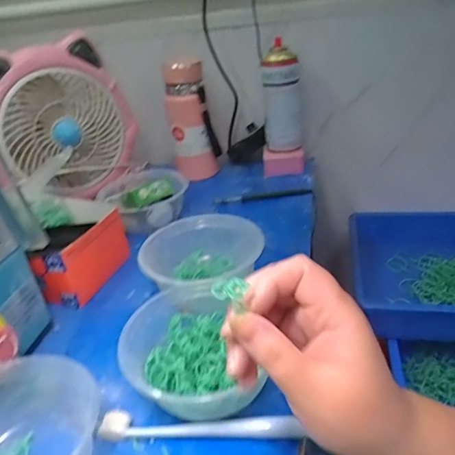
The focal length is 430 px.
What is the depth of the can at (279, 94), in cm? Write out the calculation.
Opposite edges: (278, 36), (285, 151)
Actual span ≈ 19.8 cm
Span in pixels = √((285 − 278)² + (151 − 36)²) = 115 px
Depth = focal length × actual span / span in pixels = 430 × 19.8 / 115 = 74.0 cm
